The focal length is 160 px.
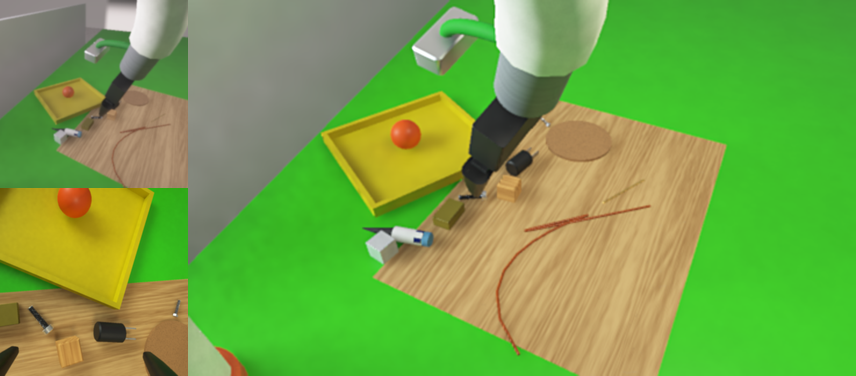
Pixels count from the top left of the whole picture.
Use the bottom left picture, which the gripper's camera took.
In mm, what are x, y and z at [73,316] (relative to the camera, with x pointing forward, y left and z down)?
(202, 26, 43)

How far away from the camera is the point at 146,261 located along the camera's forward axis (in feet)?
0.833

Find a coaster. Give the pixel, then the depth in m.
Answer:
(176,348), 0.238 m

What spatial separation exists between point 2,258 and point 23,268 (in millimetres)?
24

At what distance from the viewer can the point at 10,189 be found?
0.660ft

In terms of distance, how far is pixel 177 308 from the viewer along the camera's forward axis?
0.251m

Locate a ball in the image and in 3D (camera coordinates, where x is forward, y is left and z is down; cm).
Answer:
(74, 201), at (18.6, 2.2, -9.2)

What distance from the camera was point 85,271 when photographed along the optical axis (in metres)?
0.215

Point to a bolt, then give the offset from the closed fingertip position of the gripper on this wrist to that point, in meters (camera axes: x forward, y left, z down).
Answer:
(41, 321), offset (0.039, 0.047, -0.017)

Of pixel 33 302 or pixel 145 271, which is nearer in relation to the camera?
pixel 33 302

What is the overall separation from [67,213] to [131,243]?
0.102m

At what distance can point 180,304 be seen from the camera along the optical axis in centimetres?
26.0

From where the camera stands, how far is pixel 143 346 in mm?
227

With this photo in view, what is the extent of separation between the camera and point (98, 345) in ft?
0.677

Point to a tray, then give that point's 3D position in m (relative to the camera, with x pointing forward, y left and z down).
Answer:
(61, 238), at (0.212, 0.042, -0.057)

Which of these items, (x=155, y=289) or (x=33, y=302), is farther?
(x=155, y=289)

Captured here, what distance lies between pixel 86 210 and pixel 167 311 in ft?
0.606

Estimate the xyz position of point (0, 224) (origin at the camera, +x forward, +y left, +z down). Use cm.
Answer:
(19.0, 11.2, -6.9)

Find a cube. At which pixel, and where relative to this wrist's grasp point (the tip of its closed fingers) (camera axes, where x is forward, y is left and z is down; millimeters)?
(69, 351), offset (28, 14, 12)

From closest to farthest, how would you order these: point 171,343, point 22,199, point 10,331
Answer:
point 10,331 → point 22,199 → point 171,343

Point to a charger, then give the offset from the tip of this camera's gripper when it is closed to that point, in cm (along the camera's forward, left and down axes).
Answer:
[110, 332], offset (4.7, -3.1, -0.4)

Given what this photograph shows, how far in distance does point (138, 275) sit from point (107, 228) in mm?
82

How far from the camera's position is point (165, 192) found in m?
0.293
